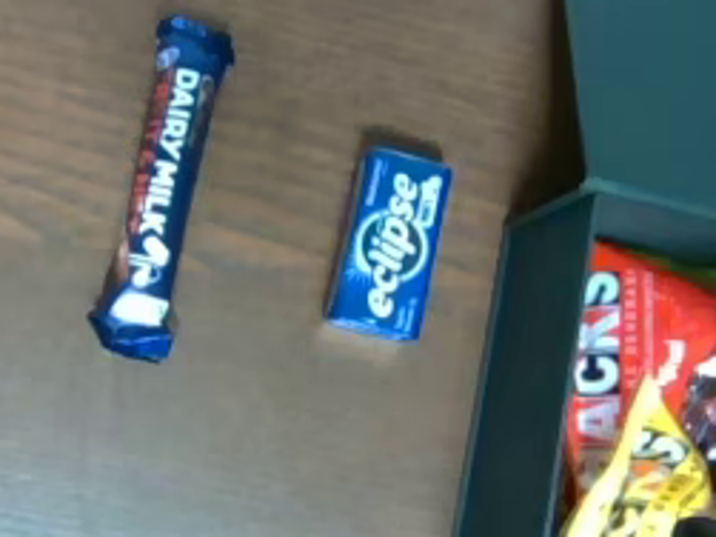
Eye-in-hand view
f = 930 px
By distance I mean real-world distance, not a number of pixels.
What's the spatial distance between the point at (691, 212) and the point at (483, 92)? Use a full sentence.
The Euclidean distance from the point at (691, 212) to the point at (483, 92) measures 116 mm.
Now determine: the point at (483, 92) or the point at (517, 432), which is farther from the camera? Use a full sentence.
Of the point at (483, 92) and the point at (517, 432), the more distant from the viewpoint is the point at (483, 92).
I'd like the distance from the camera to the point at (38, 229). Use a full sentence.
Measured from the camera, the point at (38, 229) is 387 mm away.
